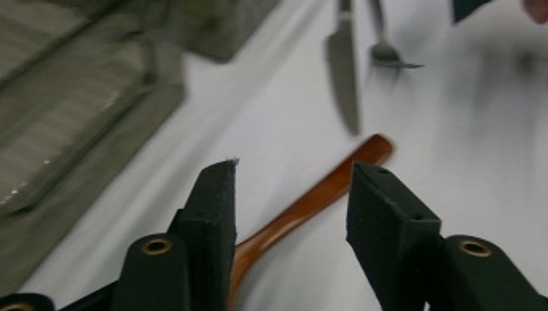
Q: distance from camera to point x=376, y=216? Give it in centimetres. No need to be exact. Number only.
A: 8
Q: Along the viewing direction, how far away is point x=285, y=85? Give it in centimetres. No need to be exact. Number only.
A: 22
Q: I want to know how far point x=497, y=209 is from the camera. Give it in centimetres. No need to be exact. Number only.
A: 18
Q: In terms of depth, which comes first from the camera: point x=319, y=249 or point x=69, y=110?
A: point x=69, y=110
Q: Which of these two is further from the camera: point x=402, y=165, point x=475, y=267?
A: point x=402, y=165
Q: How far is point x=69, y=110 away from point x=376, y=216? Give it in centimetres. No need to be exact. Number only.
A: 11
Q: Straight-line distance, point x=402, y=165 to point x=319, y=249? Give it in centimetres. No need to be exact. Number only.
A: 7
